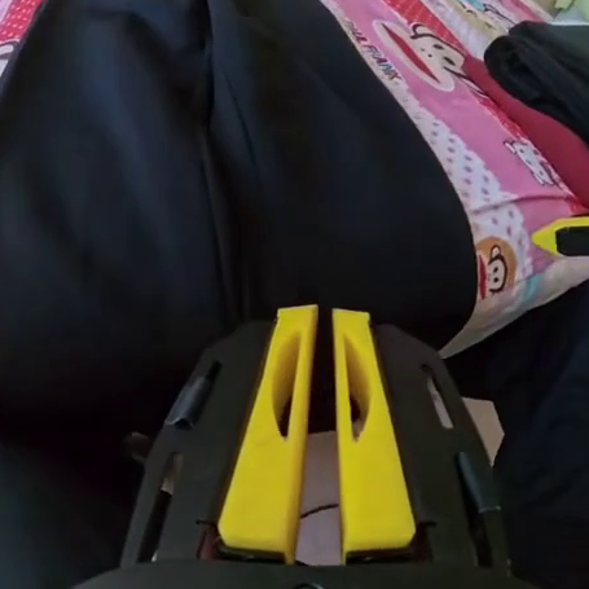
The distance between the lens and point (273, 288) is 26.9cm.
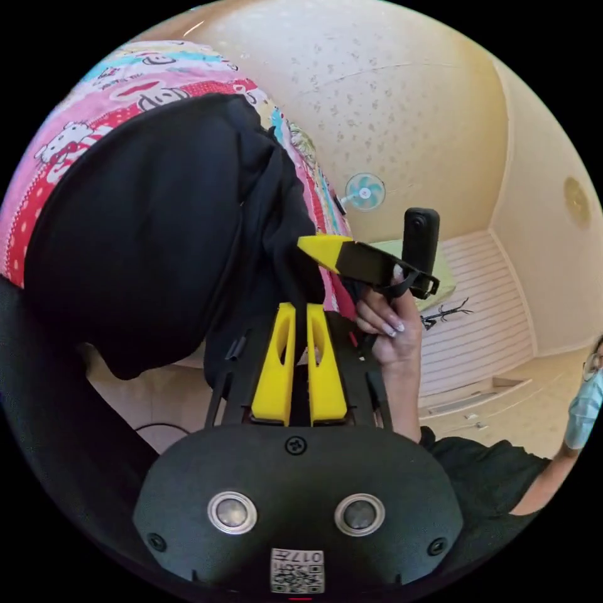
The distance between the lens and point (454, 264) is 218.6cm.
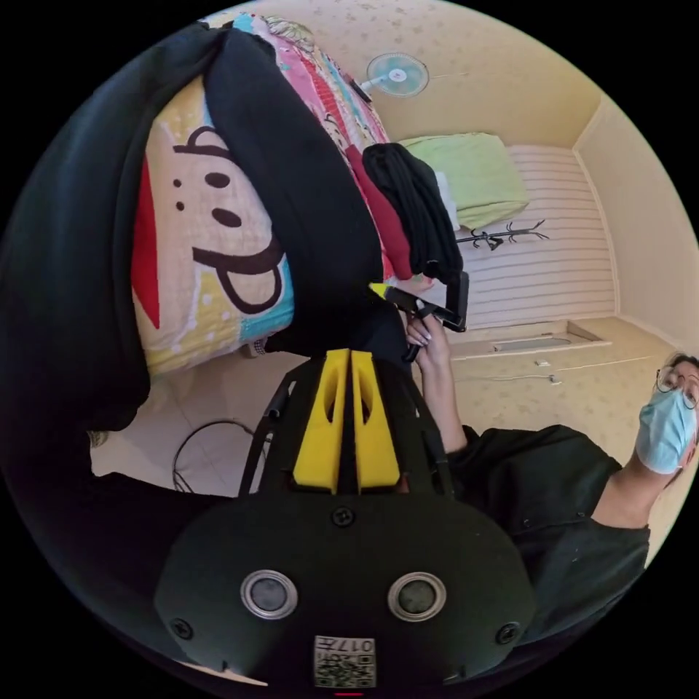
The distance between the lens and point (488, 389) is 109.9cm.
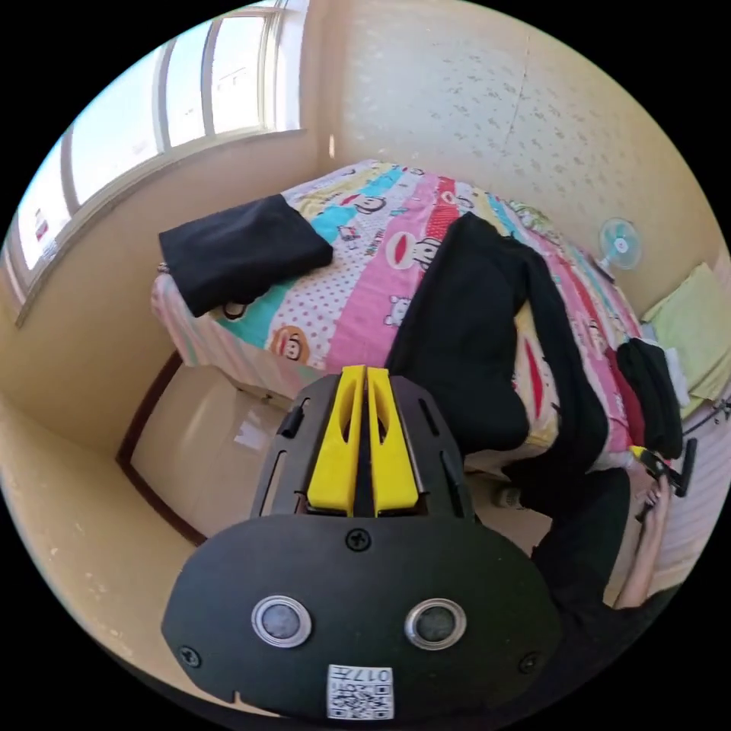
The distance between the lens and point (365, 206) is 64.6cm.
